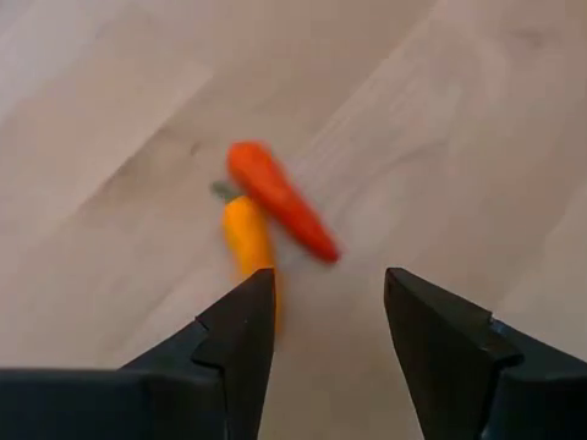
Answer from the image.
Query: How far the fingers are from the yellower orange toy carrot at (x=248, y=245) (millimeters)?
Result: 37 millimeters
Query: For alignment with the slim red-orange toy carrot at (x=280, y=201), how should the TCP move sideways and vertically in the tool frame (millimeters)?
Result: left: 15 millimeters / up: 16 millimeters
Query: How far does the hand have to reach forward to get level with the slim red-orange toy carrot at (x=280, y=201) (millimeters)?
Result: 34 millimeters
